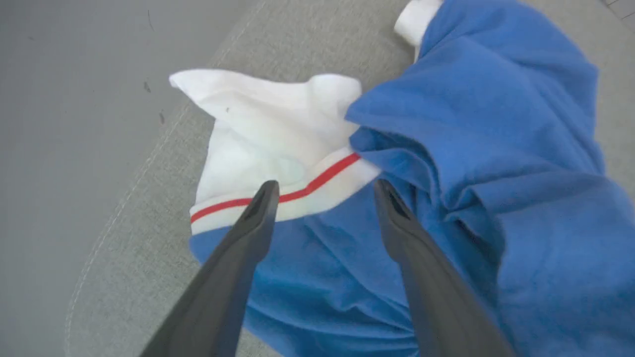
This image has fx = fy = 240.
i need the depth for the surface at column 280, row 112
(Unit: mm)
Approximately 148 millimetres.

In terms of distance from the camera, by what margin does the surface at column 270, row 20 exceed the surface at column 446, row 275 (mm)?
Estimated 95 millimetres.

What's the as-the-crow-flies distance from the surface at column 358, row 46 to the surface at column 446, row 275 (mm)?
Straight line: 143 millimetres.

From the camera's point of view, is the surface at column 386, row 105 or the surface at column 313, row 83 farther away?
The surface at column 313, row 83 lies farther out.

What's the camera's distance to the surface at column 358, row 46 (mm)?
157 millimetres.

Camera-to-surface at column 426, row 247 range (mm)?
73 millimetres from the camera.

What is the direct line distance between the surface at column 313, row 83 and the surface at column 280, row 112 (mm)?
I get 27 millimetres.

